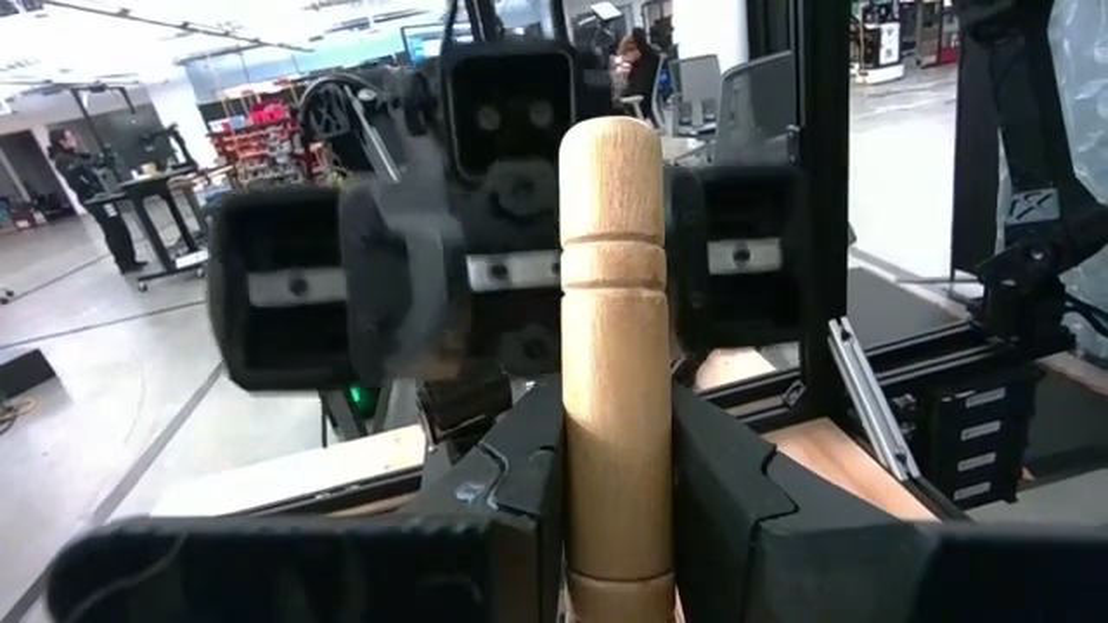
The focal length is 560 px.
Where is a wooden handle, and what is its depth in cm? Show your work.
Pixel: (615, 520)
Opposite edges: (561, 370), (668, 369)
Span in pixels = √((668 − 561)² + (370 − 369)²) = 107 px
Actual span ≈ 1.7 cm
Depth = focal length × actual span ÷ span in pixels = 560 × 1.7 ÷ 107 = 8.9 cm
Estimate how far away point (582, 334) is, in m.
0.086
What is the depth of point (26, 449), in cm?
280.1
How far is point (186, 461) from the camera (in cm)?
237.7
